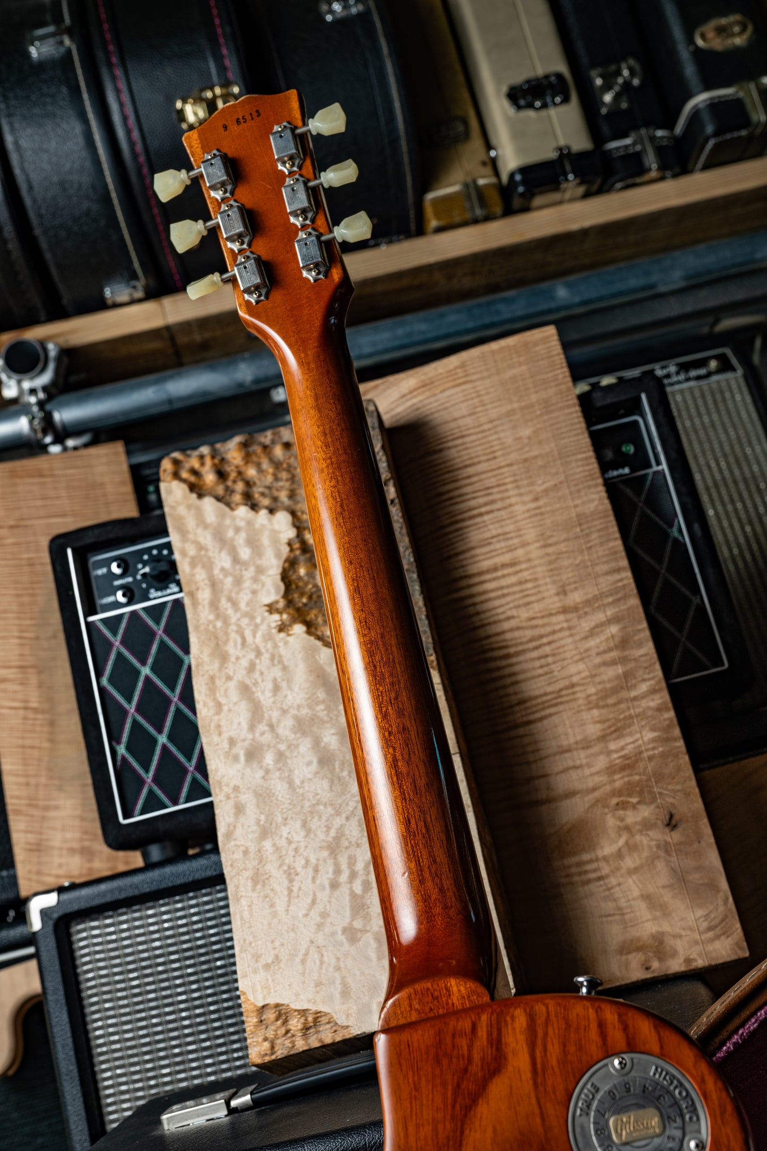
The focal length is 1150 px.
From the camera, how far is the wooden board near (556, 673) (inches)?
About 35.5 inches
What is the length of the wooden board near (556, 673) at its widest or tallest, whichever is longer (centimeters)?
About 50.9 centimeters
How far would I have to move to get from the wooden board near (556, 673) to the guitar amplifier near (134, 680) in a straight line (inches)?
About 15.0 inches
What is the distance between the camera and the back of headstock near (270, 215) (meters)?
About 0.812 meters
